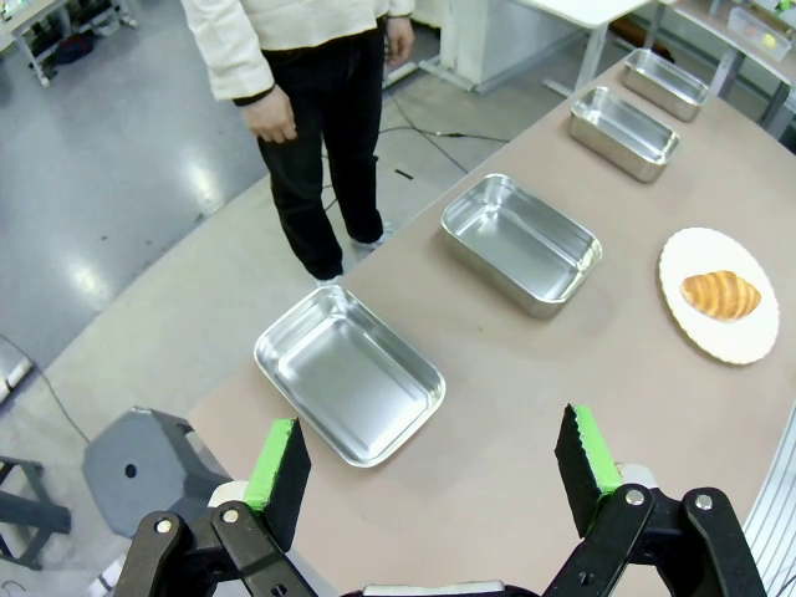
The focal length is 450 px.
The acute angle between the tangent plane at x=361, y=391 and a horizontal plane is 2 deg.
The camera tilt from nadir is 29 deg.
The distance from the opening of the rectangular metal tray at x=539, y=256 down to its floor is 5.1 cm.
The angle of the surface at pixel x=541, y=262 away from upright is 88 deg.
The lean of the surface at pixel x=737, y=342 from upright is 86 deg.
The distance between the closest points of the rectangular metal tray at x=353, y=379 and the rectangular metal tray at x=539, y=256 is 12.5 cm.
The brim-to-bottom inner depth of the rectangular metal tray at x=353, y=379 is 4.9 cm.
